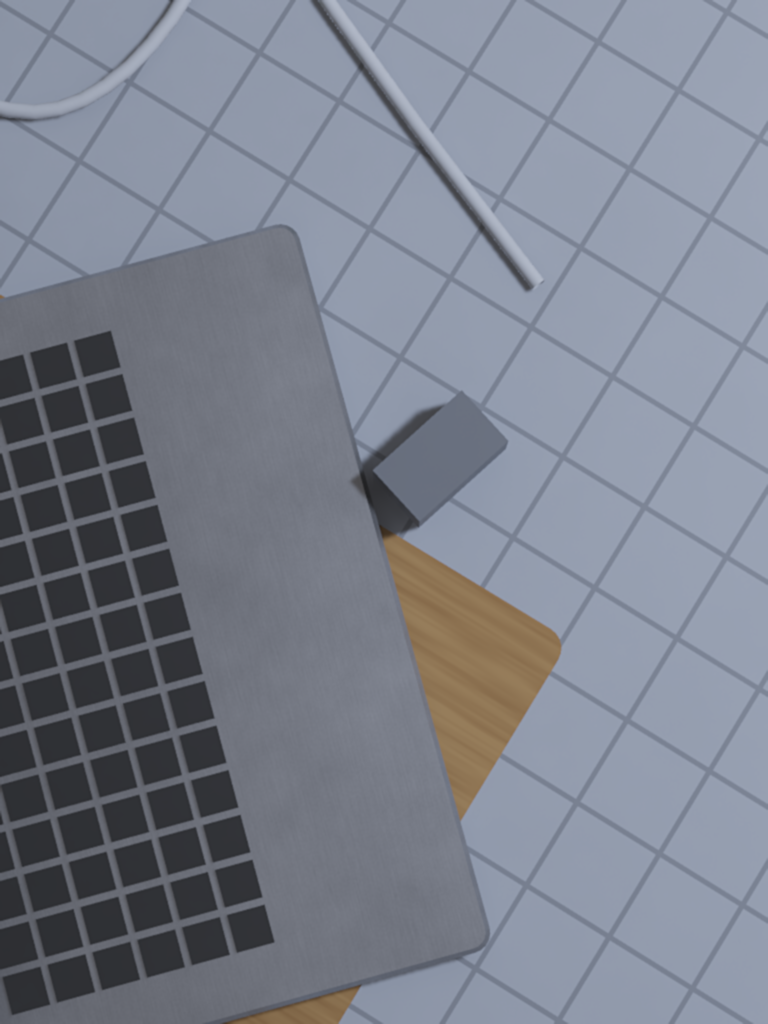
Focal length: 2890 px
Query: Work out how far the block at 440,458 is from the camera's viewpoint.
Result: 119 centimeters or so.
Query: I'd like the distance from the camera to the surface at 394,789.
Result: Somewhere near 119 centimeters.
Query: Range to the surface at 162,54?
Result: The camera is 124 centimeters from the surface at 162,54.
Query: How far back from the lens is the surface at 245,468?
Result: About 120 centimeters from the camera.
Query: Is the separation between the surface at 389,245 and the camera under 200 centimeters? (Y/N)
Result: Y
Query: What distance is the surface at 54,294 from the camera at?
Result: Depth: 121 centimeters.
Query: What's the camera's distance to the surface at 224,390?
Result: The depth is 121 centimeters.
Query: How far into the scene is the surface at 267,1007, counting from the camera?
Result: It's 118 centimeters away.
